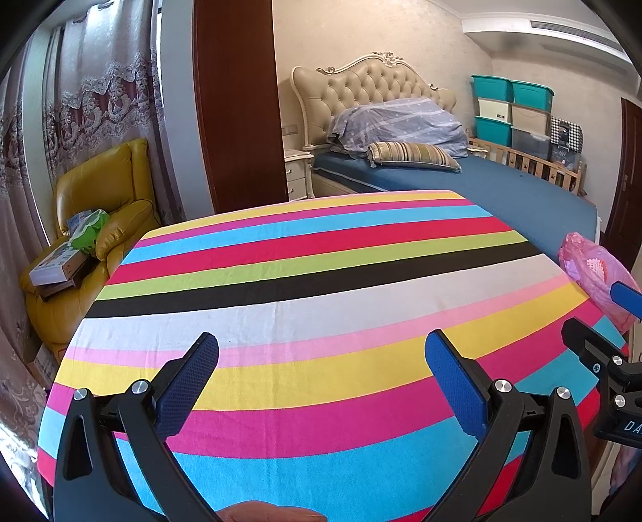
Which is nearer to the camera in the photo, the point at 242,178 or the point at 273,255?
the point at 273,255

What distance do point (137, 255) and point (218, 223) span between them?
19.2cm

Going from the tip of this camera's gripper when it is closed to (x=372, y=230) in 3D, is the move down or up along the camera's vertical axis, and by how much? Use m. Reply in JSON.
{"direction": "up", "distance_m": 0.091}

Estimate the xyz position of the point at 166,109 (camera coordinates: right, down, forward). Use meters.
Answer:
(-0.921, -0.908, 1.024)

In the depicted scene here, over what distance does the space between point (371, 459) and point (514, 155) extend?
3495 mm

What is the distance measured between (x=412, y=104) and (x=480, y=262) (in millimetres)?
1925

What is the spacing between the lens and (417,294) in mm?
267

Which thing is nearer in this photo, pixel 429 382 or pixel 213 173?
pixel 429 382

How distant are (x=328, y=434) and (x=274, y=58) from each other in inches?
36.31

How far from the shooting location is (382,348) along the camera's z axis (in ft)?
0.70

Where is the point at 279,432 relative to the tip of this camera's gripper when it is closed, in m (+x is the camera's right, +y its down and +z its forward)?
(-0.032, 0.091, 0.022)

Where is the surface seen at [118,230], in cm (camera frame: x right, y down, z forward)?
(-85.1, -14.2, 76.5)

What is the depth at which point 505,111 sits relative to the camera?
2044 millimetres

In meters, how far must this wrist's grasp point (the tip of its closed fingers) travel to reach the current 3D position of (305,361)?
0.09

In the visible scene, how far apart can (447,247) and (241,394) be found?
33.6cm

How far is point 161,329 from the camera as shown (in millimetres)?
242

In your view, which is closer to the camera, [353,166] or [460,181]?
[460,181]

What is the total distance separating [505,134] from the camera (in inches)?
86.55

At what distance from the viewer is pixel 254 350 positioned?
0.22 meters

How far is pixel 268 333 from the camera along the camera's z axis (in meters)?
0.24

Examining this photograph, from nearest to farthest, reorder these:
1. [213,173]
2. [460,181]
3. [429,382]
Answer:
[429,382], [213,173], [460,181]

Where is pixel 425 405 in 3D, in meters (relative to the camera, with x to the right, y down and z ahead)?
(0.080, 0.111, 0.159)

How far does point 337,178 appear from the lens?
1.67 metres

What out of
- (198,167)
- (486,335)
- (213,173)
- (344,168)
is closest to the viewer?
(486,335)

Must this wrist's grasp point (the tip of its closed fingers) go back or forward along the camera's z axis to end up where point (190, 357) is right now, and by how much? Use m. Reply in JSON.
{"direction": "back", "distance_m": 0.048}

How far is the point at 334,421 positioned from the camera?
0.521 ft

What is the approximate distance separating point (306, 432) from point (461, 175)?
58.34 inches
